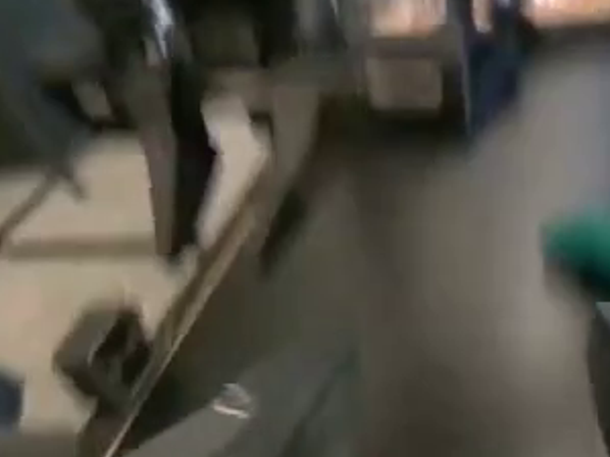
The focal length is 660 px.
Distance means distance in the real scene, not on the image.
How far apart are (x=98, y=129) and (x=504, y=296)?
0.24 m

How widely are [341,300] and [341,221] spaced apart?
86 mm

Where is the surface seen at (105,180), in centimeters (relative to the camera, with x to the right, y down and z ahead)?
(-69.9, -17.2, 256.0)

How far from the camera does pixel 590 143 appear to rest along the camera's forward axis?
486 millimetres

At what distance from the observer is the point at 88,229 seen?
2301 millimetres

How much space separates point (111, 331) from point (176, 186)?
164 mm

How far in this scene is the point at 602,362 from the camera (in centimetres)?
9.5

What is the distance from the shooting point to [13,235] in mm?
2429

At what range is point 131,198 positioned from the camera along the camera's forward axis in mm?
2387

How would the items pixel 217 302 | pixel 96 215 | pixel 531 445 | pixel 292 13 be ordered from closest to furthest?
pixel 292 13
pixel 531 445
pixel 217 302
pixel 96 215

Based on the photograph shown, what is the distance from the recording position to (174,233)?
273mm

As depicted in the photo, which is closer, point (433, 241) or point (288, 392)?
point (288, 392)

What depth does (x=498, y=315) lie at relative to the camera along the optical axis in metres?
0.39

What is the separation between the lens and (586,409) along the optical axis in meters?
0.32

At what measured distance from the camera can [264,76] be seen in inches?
10.68

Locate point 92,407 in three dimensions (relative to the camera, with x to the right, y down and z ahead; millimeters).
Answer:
(-122, 106, 421)

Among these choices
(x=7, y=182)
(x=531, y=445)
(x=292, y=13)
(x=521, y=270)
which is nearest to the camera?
(x=292, y=13)

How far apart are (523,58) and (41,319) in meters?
1.69

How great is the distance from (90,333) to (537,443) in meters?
0.26

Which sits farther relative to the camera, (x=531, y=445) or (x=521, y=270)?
(x=521, y=270)

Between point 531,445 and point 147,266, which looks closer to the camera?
point 531,445

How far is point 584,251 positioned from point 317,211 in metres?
0.22

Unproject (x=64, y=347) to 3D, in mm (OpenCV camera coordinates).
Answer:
(-133, 67, 405)
